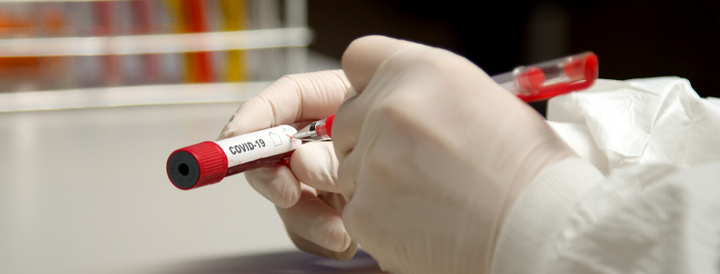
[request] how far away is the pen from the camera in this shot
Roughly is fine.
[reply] 31 cm.
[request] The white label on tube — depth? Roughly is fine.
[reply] 34 cm.
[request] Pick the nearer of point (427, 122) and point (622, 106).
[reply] Point (427, 122).
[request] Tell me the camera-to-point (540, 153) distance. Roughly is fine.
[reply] 24 cm.
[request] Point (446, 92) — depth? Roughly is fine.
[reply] 26 cm.
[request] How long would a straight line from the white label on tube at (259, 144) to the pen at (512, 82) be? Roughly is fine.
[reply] 12 cm.
